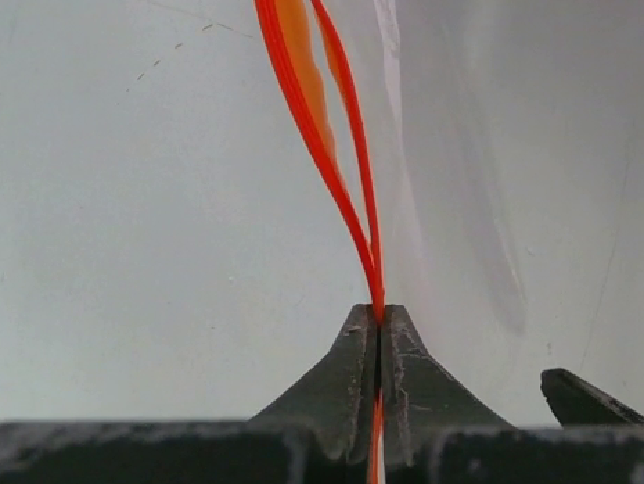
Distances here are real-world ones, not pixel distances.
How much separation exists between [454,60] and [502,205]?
0.099 meters

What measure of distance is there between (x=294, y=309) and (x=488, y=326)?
13.2 centimetres

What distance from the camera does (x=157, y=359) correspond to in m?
0.361

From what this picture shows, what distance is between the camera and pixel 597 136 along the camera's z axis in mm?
392

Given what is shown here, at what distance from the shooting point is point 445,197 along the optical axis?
378mm

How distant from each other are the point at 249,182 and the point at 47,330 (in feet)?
0.456

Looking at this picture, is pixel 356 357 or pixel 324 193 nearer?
pixel 356 357

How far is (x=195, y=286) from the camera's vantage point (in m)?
0.359

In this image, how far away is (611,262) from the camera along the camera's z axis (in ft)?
1.327

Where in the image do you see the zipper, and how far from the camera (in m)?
[312, 94], 0.363 m

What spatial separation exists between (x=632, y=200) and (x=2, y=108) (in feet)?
1.298

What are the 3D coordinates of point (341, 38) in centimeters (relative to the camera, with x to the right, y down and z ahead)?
(1.3, -12.1, 35.7)

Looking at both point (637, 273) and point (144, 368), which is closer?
point (144, 368)

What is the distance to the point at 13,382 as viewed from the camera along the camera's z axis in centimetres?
34.9

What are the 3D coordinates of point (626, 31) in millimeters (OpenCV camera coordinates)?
(209, -145, 387)

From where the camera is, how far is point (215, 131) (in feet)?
1.151

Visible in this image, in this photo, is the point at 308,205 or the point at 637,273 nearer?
the point at 308,205

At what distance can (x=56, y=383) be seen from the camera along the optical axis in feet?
1.158
